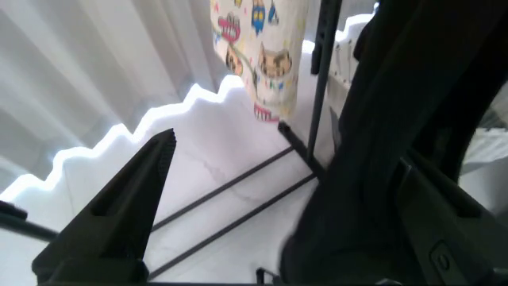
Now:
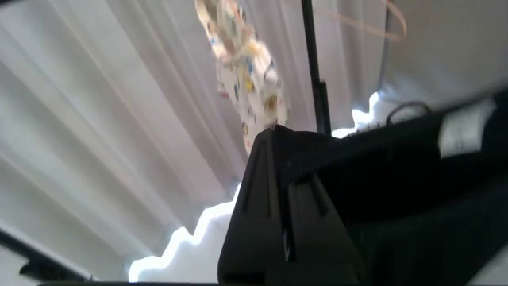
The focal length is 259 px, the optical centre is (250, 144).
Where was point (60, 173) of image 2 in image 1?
out of view
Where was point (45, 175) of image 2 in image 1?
out of view
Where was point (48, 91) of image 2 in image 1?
out of view
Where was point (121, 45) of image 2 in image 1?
out of view
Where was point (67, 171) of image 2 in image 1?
out of view
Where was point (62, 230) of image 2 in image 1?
out of view
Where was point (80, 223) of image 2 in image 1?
out of view
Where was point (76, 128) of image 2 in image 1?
out of view
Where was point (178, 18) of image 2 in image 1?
out of view
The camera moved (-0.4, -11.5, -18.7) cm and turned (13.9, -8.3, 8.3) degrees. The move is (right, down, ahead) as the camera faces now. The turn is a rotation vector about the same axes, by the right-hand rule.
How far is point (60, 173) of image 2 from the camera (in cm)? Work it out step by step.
Match in image 1: out of view, so can't triangulate
Depth by eye ≈ 107.3 cm
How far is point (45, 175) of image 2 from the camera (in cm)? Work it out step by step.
Match in image 1: out of view, so can't triangulate
Depth by eye ≈ 103.9 cm
